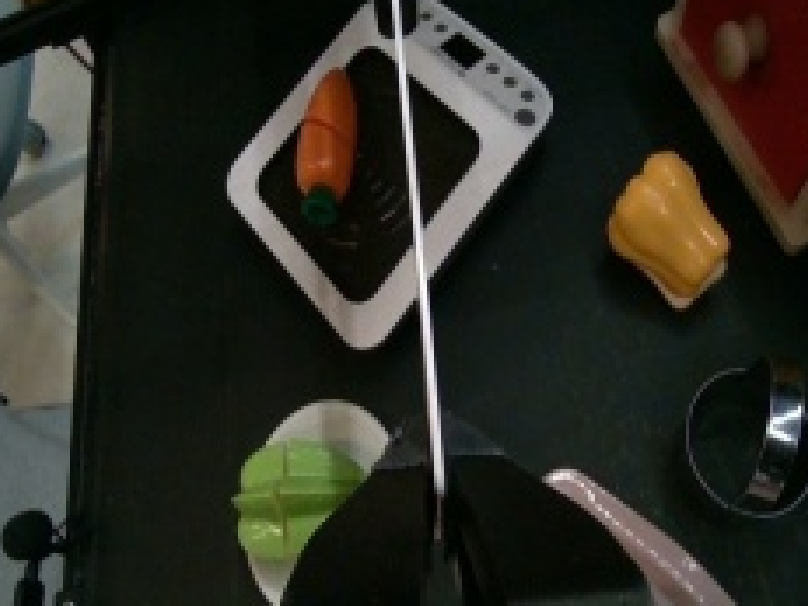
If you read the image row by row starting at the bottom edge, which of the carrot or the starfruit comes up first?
the starfruit
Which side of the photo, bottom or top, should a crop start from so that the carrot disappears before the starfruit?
top
